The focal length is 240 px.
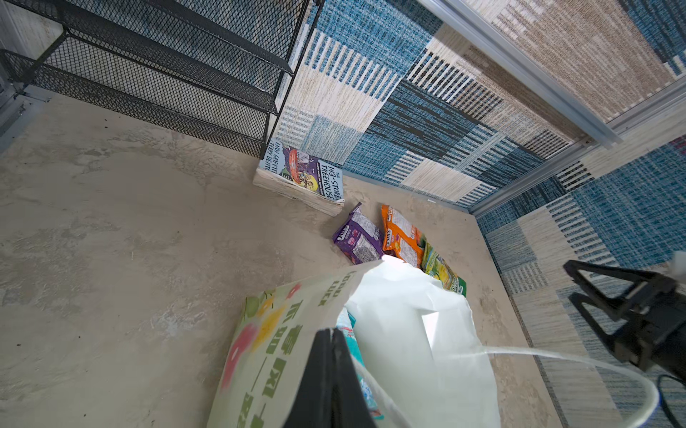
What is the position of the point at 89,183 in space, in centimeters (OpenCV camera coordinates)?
(-36.4, -3.3, 36.3)

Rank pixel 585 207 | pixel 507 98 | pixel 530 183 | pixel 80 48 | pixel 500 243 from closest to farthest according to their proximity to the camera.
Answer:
1. pixel 80 48
2. pixel 507 98
3. pixel 585 207
4. pixel 530 183
5. pixel 500 243

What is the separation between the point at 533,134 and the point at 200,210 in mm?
820

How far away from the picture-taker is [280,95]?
1.654ft

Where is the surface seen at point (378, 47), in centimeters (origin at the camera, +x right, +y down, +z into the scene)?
(9.2, -27.8, 44.5)

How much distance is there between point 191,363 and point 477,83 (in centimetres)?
69.2

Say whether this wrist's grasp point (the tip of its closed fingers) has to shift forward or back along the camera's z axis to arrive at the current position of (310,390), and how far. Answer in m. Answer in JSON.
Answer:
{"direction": "back", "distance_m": 0.030}

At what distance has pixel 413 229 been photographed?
61.1 centimetres

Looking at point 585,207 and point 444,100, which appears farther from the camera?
point 585,207

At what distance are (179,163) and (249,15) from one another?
269mm

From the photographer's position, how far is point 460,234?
2.528 feet

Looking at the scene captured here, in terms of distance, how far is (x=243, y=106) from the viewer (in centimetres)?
47.1

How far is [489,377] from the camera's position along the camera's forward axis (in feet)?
0.767

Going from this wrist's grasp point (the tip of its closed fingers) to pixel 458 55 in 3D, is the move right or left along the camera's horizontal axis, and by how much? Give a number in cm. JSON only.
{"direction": "right", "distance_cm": 25.2}

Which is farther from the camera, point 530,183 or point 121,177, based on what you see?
point 530,183

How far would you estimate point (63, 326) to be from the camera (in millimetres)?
280

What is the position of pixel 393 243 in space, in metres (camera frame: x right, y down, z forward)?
(0.146, 0.076, 0.544)

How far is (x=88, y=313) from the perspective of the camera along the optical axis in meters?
0.294

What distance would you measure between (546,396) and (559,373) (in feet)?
0.250

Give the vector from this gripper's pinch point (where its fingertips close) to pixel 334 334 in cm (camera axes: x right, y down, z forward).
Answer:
(0.3, -0.7, -0.6)

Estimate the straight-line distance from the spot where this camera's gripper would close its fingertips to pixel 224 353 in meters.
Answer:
0.316

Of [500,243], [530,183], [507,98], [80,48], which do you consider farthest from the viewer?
[500,243]

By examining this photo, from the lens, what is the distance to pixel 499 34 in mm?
384

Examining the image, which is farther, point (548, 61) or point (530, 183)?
point (530, 183)

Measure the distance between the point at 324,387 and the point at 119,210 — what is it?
437 mm

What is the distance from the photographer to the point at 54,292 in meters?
0.290

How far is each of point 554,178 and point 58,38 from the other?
45.16 inches
